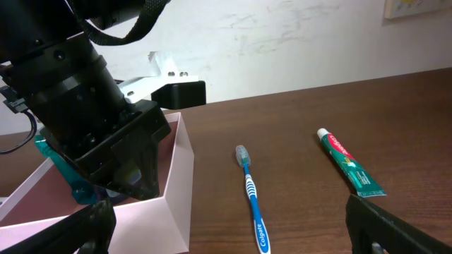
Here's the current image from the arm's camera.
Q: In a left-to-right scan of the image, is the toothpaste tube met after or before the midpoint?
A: after
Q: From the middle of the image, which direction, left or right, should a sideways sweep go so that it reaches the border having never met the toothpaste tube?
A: left
